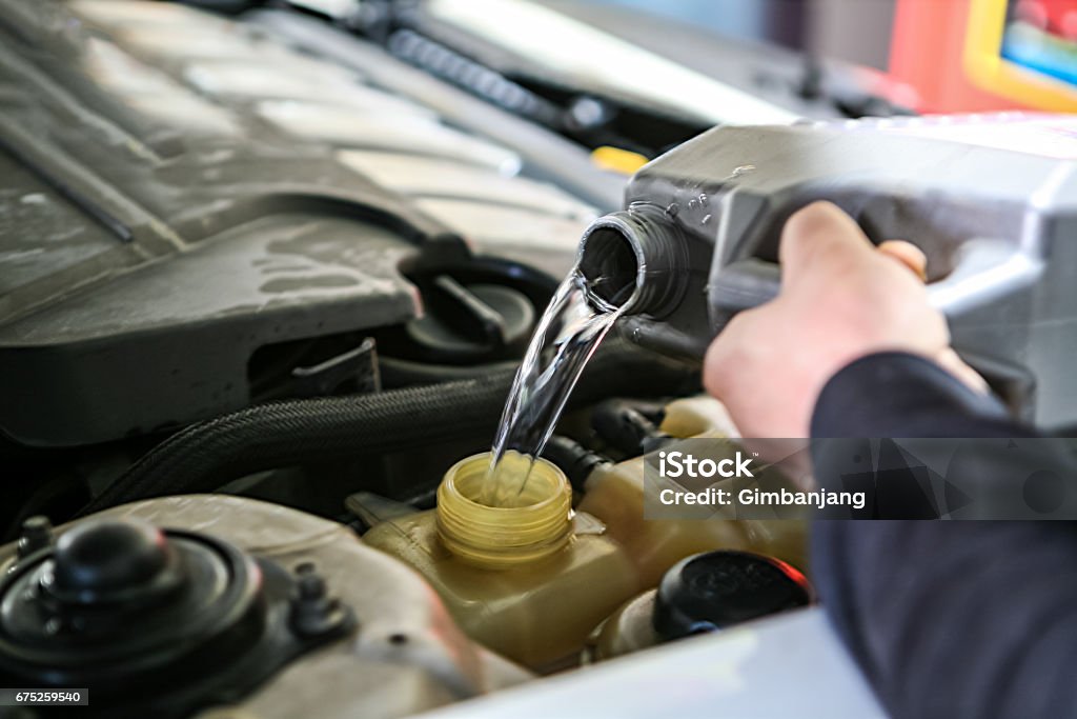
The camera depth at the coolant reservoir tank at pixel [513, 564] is sixty-nine centimetres.
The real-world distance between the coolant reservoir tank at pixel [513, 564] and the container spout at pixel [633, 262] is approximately fourteen centimetres.
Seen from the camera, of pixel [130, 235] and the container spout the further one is pixel [130, 235].
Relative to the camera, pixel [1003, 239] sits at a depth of sixty-five centimetres.
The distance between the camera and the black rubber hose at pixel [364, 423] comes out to seventy-eight centimetres.
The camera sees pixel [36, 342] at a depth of seventy-four centimetres.
